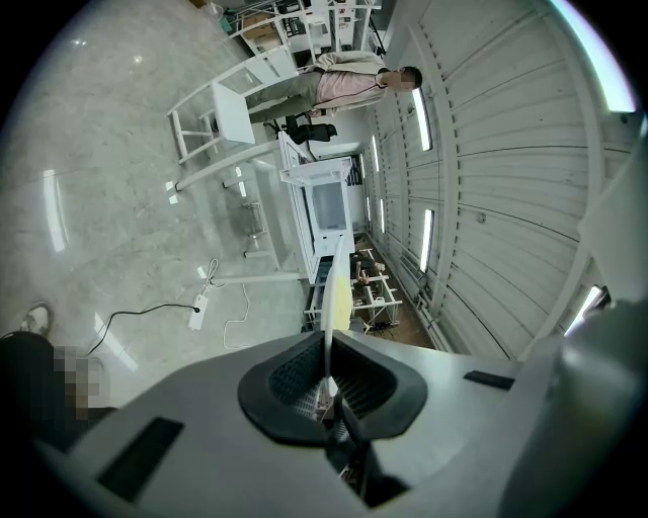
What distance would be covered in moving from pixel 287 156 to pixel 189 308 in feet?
3.405

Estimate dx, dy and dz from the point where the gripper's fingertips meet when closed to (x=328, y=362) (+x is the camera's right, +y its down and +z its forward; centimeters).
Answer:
(-0.6, 1.9, -1.6)

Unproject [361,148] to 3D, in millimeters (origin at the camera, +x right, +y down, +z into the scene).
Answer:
(1030, -3105, 3719)

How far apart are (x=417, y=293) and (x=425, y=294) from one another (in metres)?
0.195

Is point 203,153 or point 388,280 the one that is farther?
point 388,280

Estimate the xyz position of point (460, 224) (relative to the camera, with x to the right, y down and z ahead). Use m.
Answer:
(2.171, -0.546, 1.969)

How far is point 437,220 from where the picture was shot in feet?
8.196

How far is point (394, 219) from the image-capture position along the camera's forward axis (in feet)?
14.224

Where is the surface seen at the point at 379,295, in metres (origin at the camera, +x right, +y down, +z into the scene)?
(1.249, 0.888, 3.395)

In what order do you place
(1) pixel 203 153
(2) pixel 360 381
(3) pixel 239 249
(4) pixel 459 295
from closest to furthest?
(2) pixel 360 381
(1) pixel 203 153
(3) pixel 239 249
(4) pixel 459 295

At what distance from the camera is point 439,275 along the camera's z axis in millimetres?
2492

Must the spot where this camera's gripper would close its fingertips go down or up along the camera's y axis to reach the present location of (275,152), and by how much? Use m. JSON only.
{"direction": "up", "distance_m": 0.543}

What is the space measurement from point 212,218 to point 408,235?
171.10 inches

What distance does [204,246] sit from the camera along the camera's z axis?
93.4cm

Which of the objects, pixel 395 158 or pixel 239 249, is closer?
pixel 239 249

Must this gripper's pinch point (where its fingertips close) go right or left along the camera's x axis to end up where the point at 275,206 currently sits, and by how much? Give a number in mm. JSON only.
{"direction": "left", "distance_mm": 318}

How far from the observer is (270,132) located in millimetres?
2070

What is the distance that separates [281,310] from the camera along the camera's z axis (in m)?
2.044

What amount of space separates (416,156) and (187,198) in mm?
3903

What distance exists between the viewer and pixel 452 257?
225.6cm

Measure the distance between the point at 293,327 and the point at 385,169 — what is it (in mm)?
4563

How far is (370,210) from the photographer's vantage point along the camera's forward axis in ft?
14.859

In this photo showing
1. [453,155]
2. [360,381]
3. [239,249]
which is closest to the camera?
[360,381]

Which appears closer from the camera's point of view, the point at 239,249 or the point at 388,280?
the point at 239,249

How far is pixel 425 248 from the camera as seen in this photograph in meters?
2.526

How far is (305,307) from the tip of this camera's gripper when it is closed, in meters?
3.126

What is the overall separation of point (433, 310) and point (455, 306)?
1.936 ft
